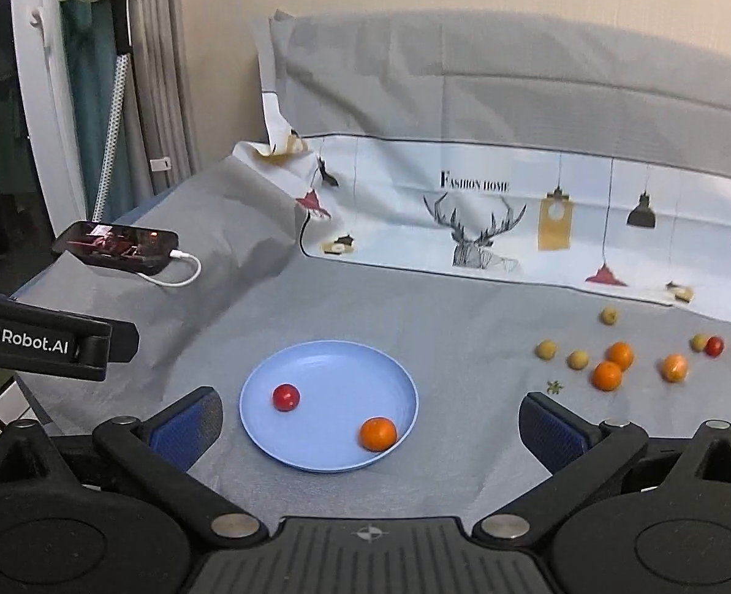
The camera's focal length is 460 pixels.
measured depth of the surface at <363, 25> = 765mm.
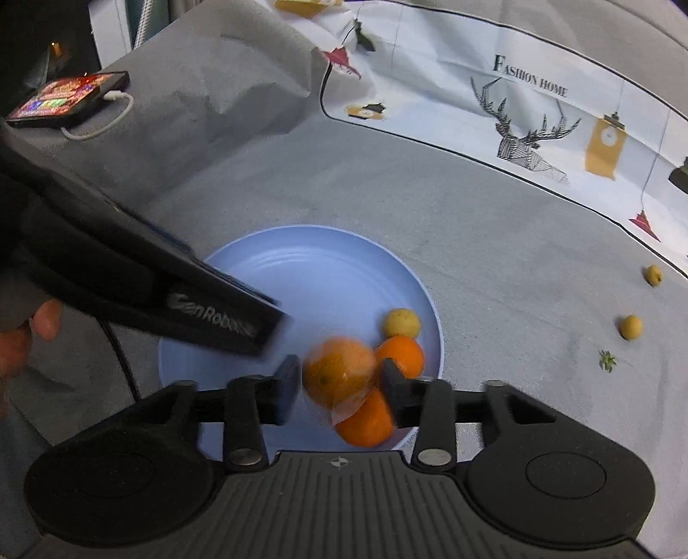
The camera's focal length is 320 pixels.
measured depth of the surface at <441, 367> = 197mm.
